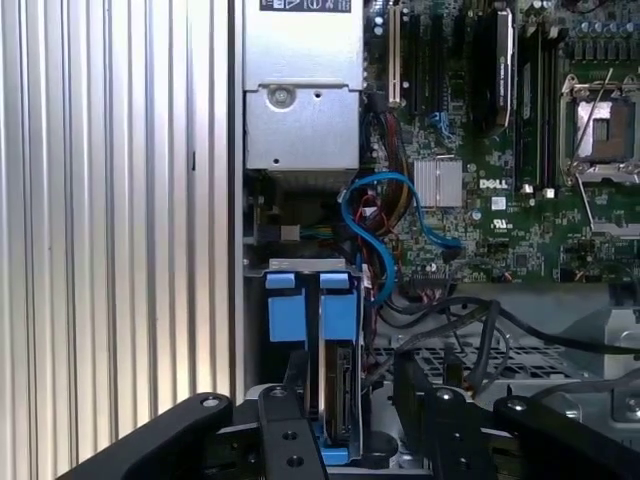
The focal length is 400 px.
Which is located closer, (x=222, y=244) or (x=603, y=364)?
(x=603, y=364)

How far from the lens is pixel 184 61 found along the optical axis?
376 mm

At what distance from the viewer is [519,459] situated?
10.0cm

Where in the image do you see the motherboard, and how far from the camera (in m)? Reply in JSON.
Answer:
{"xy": [500, 200], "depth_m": 0.365}

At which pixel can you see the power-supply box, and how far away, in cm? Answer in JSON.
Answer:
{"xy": [301, 100], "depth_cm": 21.6}

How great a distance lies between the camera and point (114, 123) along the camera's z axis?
374mm

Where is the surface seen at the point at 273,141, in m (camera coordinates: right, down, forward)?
(-0.025, -0.057, 0.217)

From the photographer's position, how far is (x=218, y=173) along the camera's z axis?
14.95 inches

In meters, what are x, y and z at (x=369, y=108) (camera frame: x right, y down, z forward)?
(0.039, -0.105, 0.305)

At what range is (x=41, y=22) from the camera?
0.37m

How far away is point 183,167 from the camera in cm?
37.8

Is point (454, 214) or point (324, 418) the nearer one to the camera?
point (324, 418)

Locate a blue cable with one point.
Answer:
[372, 240]

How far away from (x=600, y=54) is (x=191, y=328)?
458 mm

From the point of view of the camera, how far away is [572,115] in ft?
1.19

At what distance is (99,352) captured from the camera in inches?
14.84

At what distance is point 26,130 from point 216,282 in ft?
0.76

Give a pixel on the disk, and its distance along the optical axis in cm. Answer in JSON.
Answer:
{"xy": [340, 393], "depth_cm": 23.7}

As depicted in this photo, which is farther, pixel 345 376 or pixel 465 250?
pixel 465 250

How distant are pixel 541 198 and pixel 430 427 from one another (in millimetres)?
335

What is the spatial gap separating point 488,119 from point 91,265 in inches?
14.82
